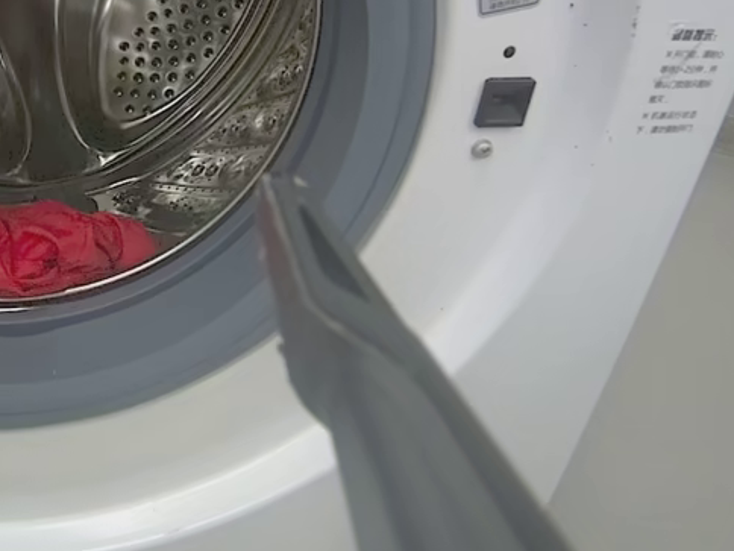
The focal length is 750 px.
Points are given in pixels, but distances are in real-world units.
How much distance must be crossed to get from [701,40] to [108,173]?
0.51 meters

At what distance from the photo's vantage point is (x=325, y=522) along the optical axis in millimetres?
448

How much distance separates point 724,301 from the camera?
1.17 metres

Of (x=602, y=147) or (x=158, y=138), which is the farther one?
(x=158, y=138)

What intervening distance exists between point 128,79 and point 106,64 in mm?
26

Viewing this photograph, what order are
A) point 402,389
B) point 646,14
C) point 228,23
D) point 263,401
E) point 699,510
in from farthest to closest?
point 699,510, point 228,23, point 263,401, point 646,14, point 402,389

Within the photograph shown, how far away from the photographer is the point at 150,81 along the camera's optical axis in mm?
667

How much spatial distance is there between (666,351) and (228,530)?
2.481 feet

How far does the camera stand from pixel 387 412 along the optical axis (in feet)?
0.24

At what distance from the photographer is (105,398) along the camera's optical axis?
1.184 feet

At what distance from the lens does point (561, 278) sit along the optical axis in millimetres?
394

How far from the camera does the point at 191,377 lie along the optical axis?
0.37m

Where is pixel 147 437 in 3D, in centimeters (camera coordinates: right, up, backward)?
(-11.1, -8.6, -39.0)

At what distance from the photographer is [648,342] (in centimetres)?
105.8

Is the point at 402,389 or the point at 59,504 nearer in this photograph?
the point at 402,389

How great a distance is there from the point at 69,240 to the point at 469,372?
0.22 m

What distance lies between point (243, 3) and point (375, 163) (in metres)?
0.40

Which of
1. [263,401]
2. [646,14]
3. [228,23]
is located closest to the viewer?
[646,14]

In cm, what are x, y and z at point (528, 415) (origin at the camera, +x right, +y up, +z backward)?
(7.9, -7.1, -45.1)

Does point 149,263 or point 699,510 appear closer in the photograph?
point 149,263

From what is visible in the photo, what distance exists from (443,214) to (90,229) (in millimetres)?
193

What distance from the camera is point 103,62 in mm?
637

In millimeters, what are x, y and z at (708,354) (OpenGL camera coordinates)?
(388, -86, -1067)
